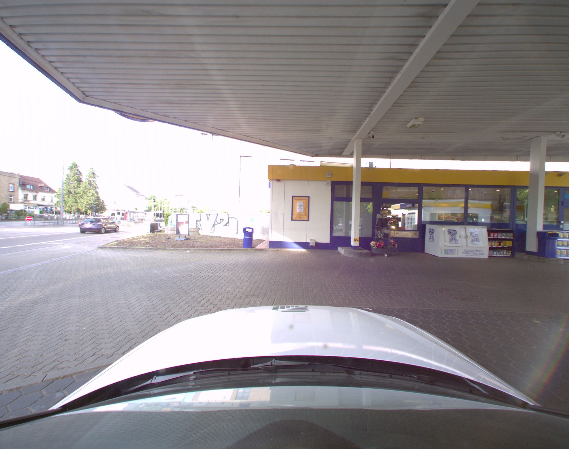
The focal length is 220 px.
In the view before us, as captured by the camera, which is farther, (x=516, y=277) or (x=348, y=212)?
(x=348, y=212)

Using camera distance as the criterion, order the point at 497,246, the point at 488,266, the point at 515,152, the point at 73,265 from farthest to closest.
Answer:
the point at 515,152
the point at 497,246
the point at 73,265
the point at 488,266

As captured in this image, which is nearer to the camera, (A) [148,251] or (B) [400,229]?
(B) [400,229]

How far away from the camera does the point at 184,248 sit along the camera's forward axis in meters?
9.96

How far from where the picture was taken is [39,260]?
8395 mm

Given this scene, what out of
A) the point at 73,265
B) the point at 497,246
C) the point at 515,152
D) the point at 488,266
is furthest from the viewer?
the point at 515,152

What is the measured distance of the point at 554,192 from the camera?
8.92 metres

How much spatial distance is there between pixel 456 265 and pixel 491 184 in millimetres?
4653

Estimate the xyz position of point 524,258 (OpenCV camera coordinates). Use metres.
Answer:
(8.99, 1.24, 8.06)

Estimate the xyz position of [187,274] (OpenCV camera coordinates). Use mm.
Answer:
(-2609, 1336, 5909)

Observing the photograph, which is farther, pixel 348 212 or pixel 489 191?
pixel 489 191

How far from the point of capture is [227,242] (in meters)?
12.1

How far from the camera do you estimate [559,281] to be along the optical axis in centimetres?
550

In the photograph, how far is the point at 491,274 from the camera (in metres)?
6.00

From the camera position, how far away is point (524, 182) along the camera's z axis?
28.9ft

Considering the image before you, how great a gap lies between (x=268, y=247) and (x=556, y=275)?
9024mm

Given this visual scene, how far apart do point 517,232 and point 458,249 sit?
10.9ft

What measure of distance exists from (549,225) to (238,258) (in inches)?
501

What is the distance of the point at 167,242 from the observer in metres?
12.2

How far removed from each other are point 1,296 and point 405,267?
9.76m

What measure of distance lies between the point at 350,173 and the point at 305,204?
7.55 feet

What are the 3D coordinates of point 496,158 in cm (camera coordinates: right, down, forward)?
(1023, -317, 1039)

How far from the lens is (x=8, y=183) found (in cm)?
6041
